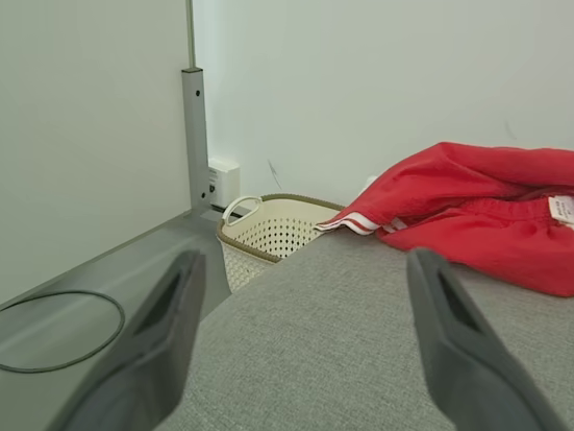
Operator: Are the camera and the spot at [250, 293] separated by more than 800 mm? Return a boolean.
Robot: false
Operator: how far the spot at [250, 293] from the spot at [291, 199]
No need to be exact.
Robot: about 60 cm
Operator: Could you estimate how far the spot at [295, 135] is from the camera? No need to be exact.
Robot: about 97 cm
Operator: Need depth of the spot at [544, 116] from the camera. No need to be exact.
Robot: about 70 cm
